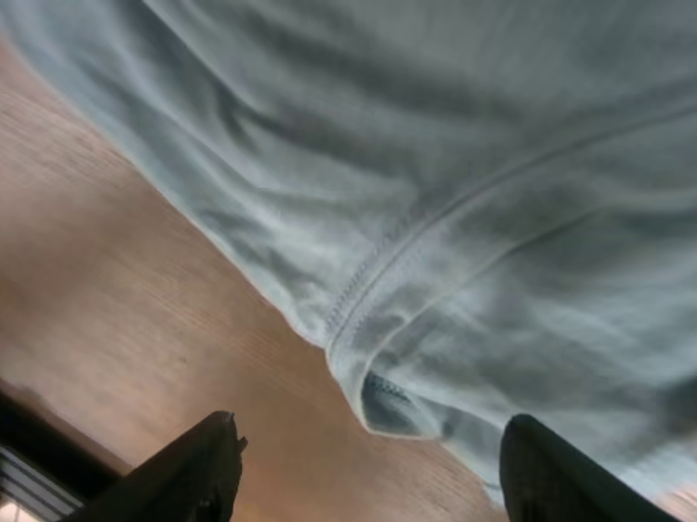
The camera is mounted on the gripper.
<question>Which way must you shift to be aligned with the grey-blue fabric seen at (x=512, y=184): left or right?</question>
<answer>Right.</answer>
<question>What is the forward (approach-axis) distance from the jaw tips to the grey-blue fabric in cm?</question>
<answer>5 centimeters.</answer>
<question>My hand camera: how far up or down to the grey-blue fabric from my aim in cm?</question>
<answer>4 centimeters up.</answer>
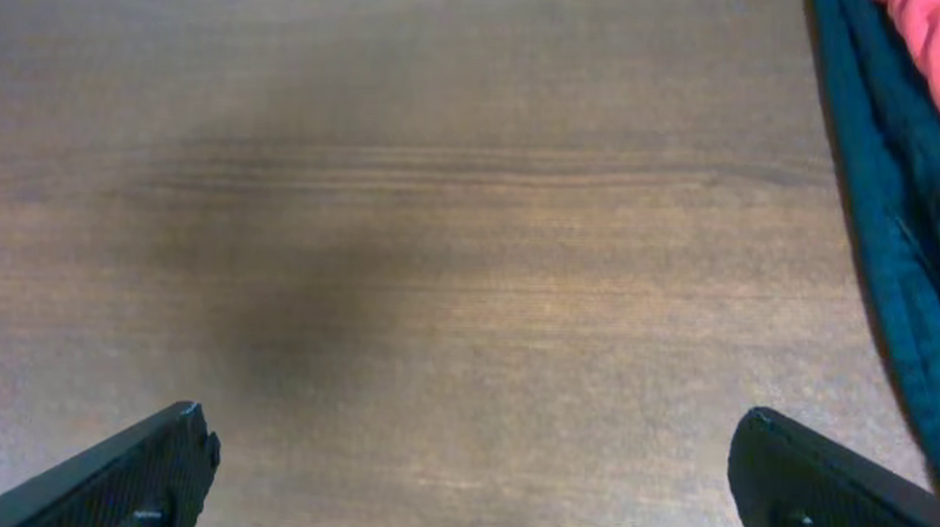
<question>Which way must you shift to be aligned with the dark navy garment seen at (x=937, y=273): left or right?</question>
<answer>Right.</answer>
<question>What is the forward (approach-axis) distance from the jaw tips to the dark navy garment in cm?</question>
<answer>18 centimeters.</answer>
